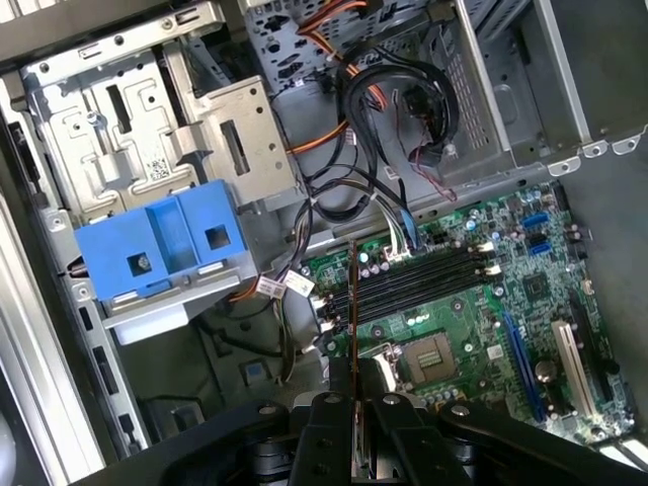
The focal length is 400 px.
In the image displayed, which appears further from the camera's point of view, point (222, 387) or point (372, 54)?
point (222, 387)

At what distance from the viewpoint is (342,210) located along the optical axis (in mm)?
367

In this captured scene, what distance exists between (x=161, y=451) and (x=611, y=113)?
1.045 feet

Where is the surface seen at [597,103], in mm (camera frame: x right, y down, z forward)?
(189, -99, 273)

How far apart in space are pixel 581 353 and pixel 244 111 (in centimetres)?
34.8

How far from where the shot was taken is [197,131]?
206mm

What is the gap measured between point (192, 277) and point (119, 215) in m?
0.05

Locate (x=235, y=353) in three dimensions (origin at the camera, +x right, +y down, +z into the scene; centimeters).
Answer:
(-8.3, 9.9, 37.3)

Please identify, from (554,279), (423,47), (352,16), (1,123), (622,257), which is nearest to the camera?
(1,123)

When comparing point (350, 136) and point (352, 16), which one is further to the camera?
point (350, 136)

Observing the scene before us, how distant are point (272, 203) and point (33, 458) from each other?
0.35 meters

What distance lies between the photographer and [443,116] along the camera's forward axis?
0.27 metres

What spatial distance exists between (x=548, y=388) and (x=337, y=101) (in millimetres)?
310

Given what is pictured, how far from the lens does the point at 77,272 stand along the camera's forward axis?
20.9 cm

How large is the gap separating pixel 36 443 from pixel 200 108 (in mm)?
390

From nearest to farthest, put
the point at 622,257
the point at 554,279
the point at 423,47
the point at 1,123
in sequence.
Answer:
the point at 1,123 < the point at 423,47 < the point at 622,257 < the point at 554,279

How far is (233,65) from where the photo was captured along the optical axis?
0.23m

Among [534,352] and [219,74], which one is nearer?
[219,74]

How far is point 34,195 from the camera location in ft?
0.67

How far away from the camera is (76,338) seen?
0.21 m

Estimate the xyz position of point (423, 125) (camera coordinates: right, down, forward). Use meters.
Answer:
(0.084, -0.104, 0.338)

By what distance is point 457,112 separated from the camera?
0.871ft

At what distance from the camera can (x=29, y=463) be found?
0.39m
